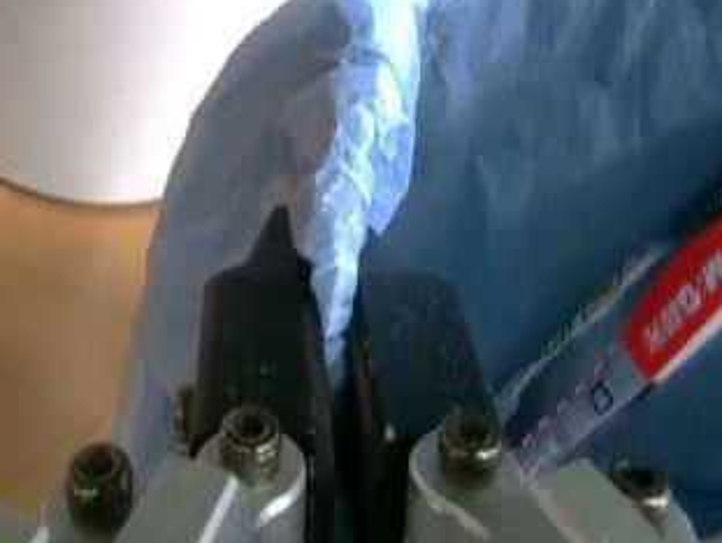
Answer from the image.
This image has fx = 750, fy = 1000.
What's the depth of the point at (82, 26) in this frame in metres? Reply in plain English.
I'd estimate 0.415 m.
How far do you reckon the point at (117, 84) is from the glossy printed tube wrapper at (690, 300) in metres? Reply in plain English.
Estimated: 0.338 m.
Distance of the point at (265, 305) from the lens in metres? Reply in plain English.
Depth: 0.105 m.
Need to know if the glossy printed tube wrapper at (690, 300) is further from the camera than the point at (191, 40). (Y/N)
N
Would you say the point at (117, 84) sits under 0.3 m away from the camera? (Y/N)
N
